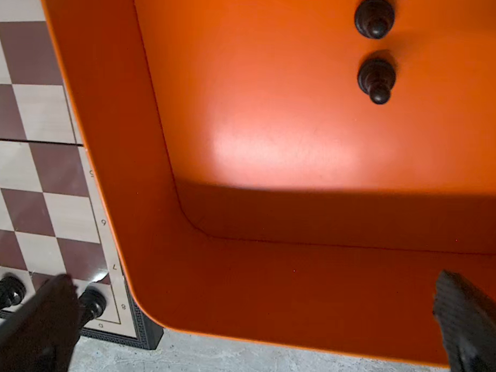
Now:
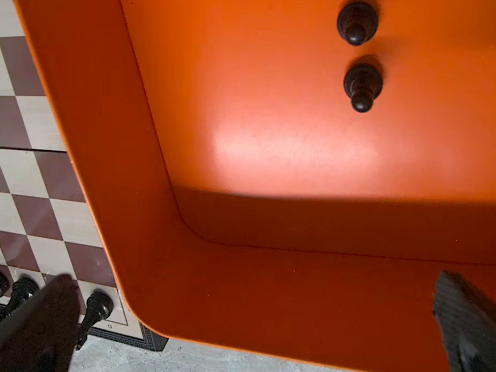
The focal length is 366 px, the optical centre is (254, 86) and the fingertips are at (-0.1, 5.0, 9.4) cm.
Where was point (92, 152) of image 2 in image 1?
[105, 140]
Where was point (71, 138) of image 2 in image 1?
[87, 126]
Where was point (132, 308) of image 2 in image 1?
[139, 302]
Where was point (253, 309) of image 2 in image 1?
[261, 301]
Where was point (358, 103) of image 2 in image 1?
[376, 95]
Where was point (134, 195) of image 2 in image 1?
[140, 187]
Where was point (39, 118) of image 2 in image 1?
[36, 108]
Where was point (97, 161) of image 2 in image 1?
[109, 150]
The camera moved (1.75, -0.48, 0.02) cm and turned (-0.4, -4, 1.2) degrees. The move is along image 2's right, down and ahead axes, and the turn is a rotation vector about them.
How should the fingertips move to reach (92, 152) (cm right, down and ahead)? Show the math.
Match in image 1: (105, 140)
Lens distortion: small
Without the rotation = (105, 140) rotated by (0.4, 4, -1.2) degrees = (135, 139)
Parallax in x = 135 - 92 = 43 px
Pixels from centre = 135 - 254 = -119 px
Depth = (focal length * move right - pixels from centre * move ahead) / parallax = (366 * 1.75 - (-119) * 0.02) / 43 = (640.5 - (-2.38)) / 43 = 642.88 / 43 = 15.0 cm
Right of the camera ≈ -6.6 cm
Down from the camera ≈ 2.5 cm
Offset = (right, down, depth) - fingertips = (-6.6, 2.5, 15.0) - (-0.1, 5.0, 9.4) = (-6.5, -2.5, 5.6) cm
Is that point where the fingertips would close? no
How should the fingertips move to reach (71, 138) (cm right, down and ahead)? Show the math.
Match in image 1: (87, 126)
Lens distortion: small
Without the rotation = (87, 126) rotated by (0.4, 4, -1.2) degrees = (118, 125)
Parallax in x = 118 - 71 = 47 px
Pixels from centre = 118 - 254 = -136 px
Depth = (focal length * move right - pixels from centre * move ahead) / parallax = (366 * 1.75 - (-136) * 0.02) / 47 = (640.5 - (-2.72)) / 47 = 643.22 / 47 = 13.7 cm
Right of the camera ≈ -6.9 cm
Down from the camera ≈ 1.8 cm
Offset = (right, down, depth) - fingertips = (-6.9, 1.8, 13.7) - (-0.1, 5.0, 9.4) = (-6.8, -3.2, 4.3) cm
Is that point where the fingertips would close? no
